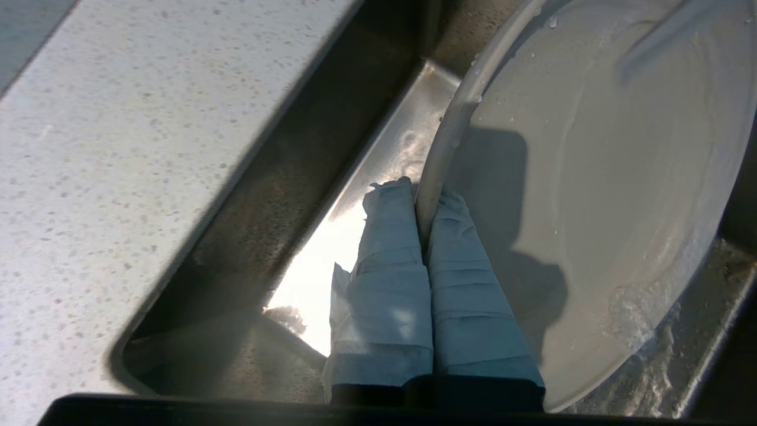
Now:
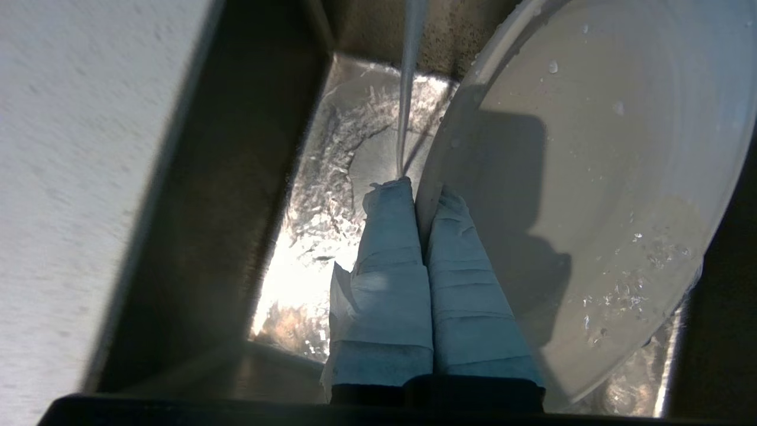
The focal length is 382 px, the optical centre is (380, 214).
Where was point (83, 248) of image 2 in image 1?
[165, 188]
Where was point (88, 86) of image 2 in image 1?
[216, 27]
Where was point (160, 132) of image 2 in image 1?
[276, 96]
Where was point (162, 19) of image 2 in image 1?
out of view
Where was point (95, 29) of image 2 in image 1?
out of view
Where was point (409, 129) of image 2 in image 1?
hidden
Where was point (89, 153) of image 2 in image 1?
[197, 94]
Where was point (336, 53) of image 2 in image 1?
[428, 60]
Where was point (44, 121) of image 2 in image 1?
[161, 48]
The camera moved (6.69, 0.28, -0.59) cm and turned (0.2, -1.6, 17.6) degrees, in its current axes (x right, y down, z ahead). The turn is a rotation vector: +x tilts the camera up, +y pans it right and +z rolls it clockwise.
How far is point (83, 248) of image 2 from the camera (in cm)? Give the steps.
In image 1: (165, 188)
Lens distortion: small
Corrected for the turn = (165, 188) rotated by (-0.2, 1.6, -17.6) degrees = (181, 253)
Shift in x = 181 - 83 = 98 px
Pixels from centre = 181 - 380 = -199 px
Depth = (focal length · move right - pixels from centre · move ahead) / shift = (382 · 6.69 - (-199) · (-0.59)) / 98 = (2555.58 - 117.41) / 98 = 2438.17 / 98 = 24.9 cm
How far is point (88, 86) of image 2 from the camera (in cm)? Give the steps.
In image 1: (216, 27)
Lens distortion: small
Corrected for the turn = (216, 27) rotated by (-0.2, 1.6, -17.6) degrees = (181, 87)
Shift in x = 181 - 88 = 93 px
Pixels from centre = 181 - 380 = -199 px
Depth = (focal length · move right - pixels from centre · move ahead) / shift = (382 · 6.69 - (-199) · (-0.59)) / 93 = (2555.58 - 117.41) / 93 = 2438.17 / 93 = 26.2 cm
